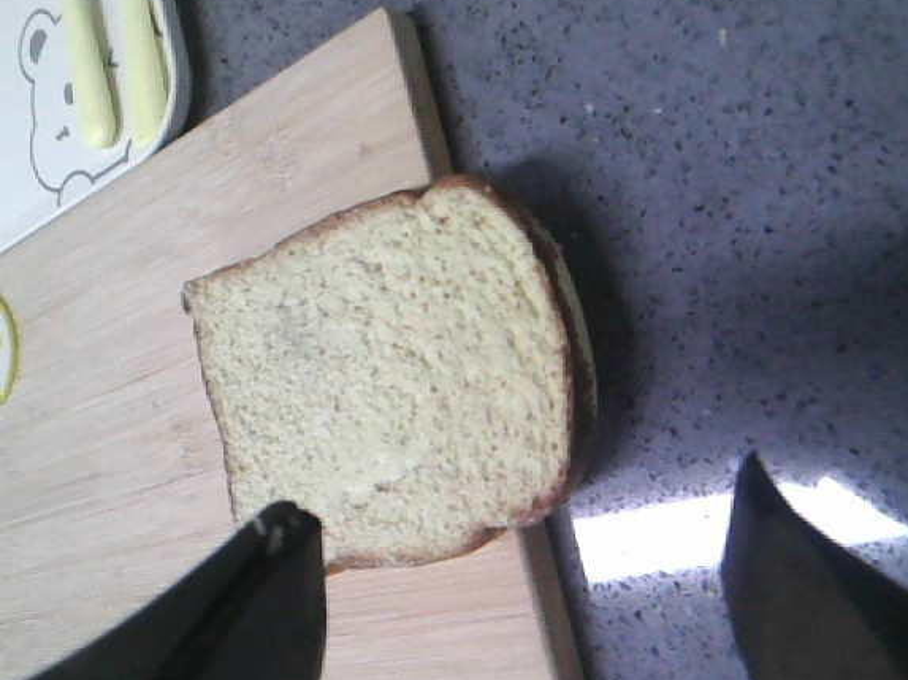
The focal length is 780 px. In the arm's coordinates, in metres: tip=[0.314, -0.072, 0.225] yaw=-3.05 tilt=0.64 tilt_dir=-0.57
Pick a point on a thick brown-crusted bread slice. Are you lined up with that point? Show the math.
Thick brown-crusted bread slice: pixel (398, 374)
Spot straight below the gripper: (738, 454)
Offset right in the picture: about -0.090 m
Offset up in the picture: about 0.024 m
Picture right, in the arm's axes = (cos(yaw), sin(yaw)) = (cos(-3.05), sin(-3.05)) = (-0.996, -0.091)
Picture up, in the arm's axes = (-sin(yaw), cos(yaw)) = (0.091, -0.996)
Move = offset right * picture right + offset up * picture up = -0.090 * (-0.996, -0.091) + 0.024 * (0.091, -0.996) = (0.092, -0.016) m
New position = tip + move = (0.314, -0.072) + (0.092, -0.016) = (0.406, -0.088) m
Length of the move = sqrt(0.092^2 + (-0.016)^2) = 0.093 m
Lined up (within 0.02 m)? 0.093 >= 0.02, so no
